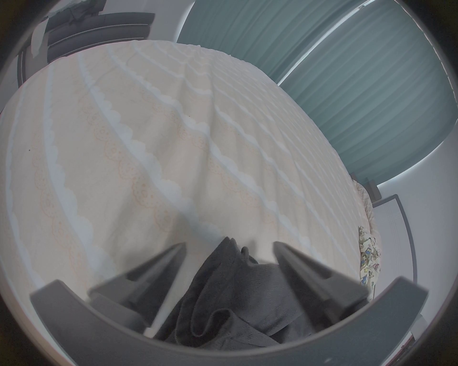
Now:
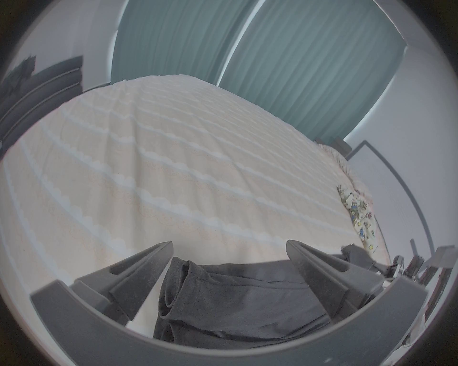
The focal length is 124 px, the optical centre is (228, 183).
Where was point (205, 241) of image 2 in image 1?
[262, 223]
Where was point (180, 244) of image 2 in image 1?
[238, 216]
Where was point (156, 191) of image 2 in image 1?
[225, 151]
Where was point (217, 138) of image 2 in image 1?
[281, 131]
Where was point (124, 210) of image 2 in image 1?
[188, 153]
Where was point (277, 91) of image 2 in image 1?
[332, 113]
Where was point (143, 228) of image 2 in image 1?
[204, 182]
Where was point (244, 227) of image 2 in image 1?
[294, 224]
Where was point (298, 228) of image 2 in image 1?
[328, 247]
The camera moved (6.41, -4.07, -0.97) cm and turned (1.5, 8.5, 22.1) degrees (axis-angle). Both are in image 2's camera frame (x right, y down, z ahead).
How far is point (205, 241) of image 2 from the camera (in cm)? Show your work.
In image 1: (262, 223)
Lens distortion: too large to triangulate
Estimated depth: about 15.1 cm
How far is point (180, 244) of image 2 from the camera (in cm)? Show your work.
In image 1: (238, 216)
Lens distortion: too large to triangulate
Estimated depth: about 13.6 cm
